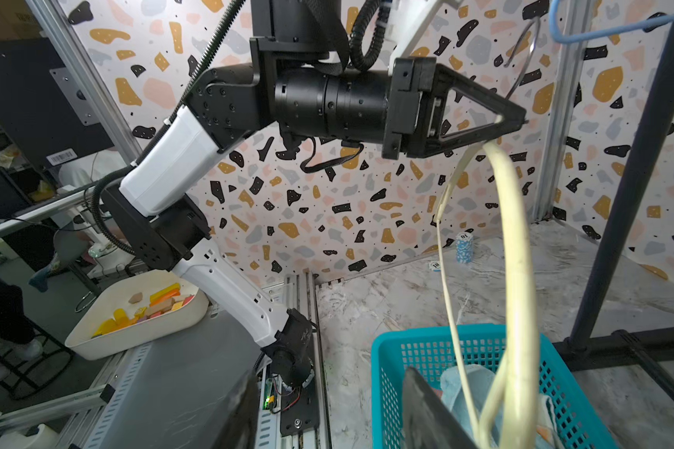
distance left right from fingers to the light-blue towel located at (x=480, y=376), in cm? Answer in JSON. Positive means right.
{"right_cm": 20.0}
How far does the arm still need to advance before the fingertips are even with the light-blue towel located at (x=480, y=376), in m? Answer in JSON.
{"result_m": 0.173}
